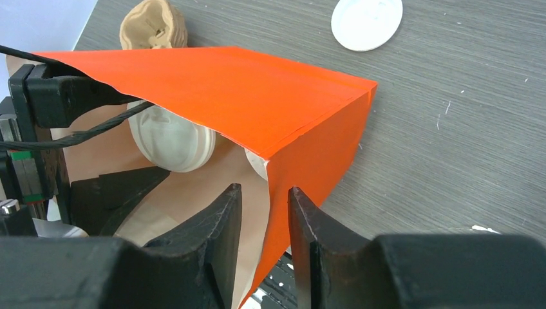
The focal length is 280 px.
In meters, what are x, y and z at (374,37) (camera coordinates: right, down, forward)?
(0.143, -0.164, 0.377)

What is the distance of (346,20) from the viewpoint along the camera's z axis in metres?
0.393

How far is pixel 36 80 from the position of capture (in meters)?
0.123

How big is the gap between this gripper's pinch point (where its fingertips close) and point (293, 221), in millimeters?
36

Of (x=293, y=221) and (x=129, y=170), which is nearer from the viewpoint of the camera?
(x=293, y=221)

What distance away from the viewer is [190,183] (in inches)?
11.81

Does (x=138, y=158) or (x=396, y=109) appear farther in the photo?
(x=396, y=109)

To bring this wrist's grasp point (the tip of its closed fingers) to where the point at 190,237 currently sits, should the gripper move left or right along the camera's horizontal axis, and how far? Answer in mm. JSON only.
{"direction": "left", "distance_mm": 20}

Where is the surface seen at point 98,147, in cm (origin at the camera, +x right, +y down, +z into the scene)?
(-16.0, -1.0, 25.8)

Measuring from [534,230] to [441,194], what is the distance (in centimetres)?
9.3

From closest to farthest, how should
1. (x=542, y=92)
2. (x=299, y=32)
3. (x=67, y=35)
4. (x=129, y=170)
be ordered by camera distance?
(x=129, y=170)
(x=542, y=92)
(x=299, y=32)
(x=67, y=35)

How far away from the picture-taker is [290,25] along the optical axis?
434 millimetres

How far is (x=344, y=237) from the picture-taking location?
0.079 meters

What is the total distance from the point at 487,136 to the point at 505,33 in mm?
128

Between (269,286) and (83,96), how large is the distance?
13.15 inches

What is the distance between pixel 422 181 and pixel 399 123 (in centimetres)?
7.8

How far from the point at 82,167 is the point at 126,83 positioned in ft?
0.404

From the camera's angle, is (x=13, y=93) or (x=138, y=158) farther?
(x=138, y=158)

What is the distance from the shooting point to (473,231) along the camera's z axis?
1.037ft

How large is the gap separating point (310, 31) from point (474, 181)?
0.299 meters

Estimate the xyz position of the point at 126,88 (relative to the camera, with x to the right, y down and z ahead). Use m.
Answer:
(-0.081, -0.039, 0.157)

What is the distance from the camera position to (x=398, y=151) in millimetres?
356

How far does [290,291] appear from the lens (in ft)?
1.237

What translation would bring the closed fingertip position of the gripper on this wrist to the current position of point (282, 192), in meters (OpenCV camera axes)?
(0.010, 0.001, 0.006)

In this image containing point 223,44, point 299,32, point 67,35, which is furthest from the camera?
point 67,35

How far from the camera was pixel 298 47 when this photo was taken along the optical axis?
425mm

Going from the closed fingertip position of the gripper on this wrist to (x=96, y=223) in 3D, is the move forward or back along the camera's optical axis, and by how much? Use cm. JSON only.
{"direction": "forward", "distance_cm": 3.9}
